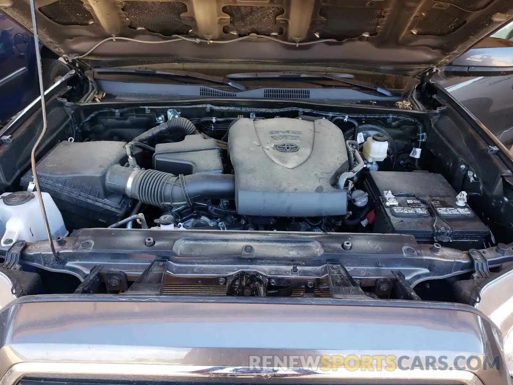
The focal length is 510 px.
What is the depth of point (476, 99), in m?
2.308
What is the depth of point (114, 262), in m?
1.160
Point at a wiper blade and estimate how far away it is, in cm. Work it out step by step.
Position in the image: (314, 75)
Edge pixels: (228, 75), (391, 92)
Span in pixels = sqrt((391 - 228)^2 + (92 - 75)^2) = 164 px
Real span ≈ 59.3 cm
Distance from the camera = focal length * real span / span in pixels = 510 * 59.3 / 164 = 184.4 cm
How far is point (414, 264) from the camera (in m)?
1.178
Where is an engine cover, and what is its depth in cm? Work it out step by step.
Position in the image: (288, 166)
Edge pixels: (229, 152), (346, 191)
Span in pixels = sqrt((346 - 229)^2 + (191 - 152)^2) = 123 px
Real span ≈ 32.9 cm
Distance from the camera = focal length * real span / span in pixels = 510 * 32.9 / 123 = 136.4 cm
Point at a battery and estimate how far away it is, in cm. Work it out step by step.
Position in the image: (423, 209)
Edge pixels: (365, 183), (486, 236)
Span in pixels = sqrt((486 - 365)^2 + (236 - 183)^2) = 132 px
Real span ≈ 35.3 cm
Distance from the camera = focal length * real span / span in pixels = 510 * 35.3 / 132 = 136.4 cm
